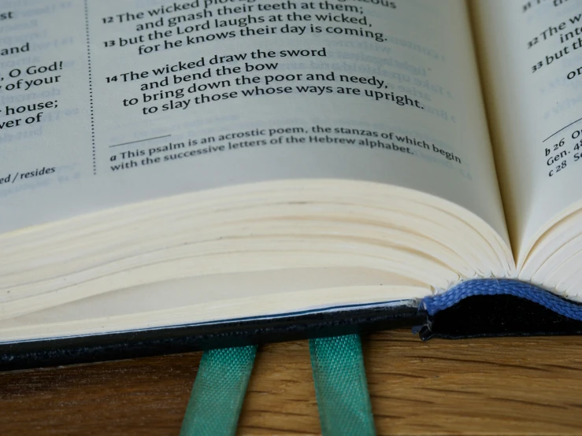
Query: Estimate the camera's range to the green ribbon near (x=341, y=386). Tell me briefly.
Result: I'd say 15.7cm.
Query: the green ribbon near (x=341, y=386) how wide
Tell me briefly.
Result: About 0.8cm across.
